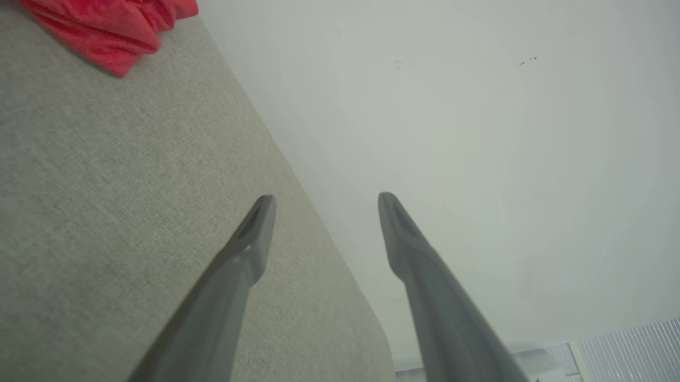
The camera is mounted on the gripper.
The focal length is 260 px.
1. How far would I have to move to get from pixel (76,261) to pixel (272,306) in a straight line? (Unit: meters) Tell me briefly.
The distance from pixel (76,261) to pixel (272,306) is 0.167 meters.
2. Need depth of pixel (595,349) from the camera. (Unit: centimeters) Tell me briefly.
The depth of pixel (595,349) is 100.6 centimeters.
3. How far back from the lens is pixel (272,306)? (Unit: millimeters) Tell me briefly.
From the viewpoint of this photo, pixel (272,306) is 256 millimeters away.
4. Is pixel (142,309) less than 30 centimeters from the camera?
Yep
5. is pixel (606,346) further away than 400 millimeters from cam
Yep
